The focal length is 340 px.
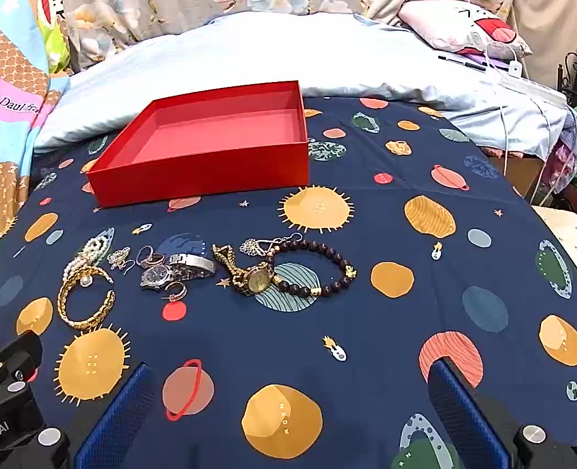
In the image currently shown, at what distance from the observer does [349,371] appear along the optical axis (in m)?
0.20

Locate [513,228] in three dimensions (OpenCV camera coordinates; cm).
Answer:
(22.7, -1.2, 28.8)

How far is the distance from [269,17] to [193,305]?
3.864ft

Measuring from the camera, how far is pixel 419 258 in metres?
0.26

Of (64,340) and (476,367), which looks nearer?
(476,367)

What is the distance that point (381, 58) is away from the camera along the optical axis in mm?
709

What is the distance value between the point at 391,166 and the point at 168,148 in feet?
0.98

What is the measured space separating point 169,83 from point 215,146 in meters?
0.29

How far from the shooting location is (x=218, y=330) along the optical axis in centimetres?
22.5

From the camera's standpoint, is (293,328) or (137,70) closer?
(293,328)

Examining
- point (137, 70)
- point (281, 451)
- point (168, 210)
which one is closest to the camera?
point (281, 451)

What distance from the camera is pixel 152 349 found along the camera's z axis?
21.5 centimetres

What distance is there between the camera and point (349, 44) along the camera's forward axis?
85.4 cm

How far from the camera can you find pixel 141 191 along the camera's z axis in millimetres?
338

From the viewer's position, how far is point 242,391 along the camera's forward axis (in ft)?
0.62

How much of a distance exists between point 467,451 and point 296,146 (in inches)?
11.20

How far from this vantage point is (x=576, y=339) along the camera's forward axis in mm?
188

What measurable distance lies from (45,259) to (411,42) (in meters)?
1.13

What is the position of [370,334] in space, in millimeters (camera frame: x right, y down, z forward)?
(55, 66, 214)

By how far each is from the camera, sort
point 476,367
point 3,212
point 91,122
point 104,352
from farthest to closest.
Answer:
point 91,122, point 3,212, point 104,352, point 476,367

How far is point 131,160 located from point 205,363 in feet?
1.10

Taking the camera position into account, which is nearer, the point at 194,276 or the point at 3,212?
the point at 194,276

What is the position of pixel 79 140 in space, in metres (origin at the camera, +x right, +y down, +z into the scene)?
(-0.378, -0.181, 0.517)
